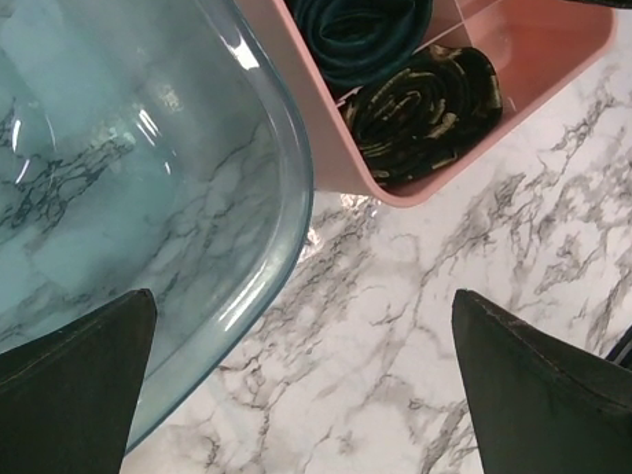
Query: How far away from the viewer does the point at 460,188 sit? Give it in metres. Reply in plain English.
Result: That's 0.402 m.
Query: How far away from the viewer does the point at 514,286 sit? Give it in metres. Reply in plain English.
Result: That's 0.437 m.
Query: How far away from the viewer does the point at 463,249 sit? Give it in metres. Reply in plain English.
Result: That's 0.407 m.
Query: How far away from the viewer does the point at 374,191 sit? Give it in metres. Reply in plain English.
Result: That's 0.260 m.
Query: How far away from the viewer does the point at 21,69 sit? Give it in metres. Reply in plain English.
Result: That's 0.258 m.
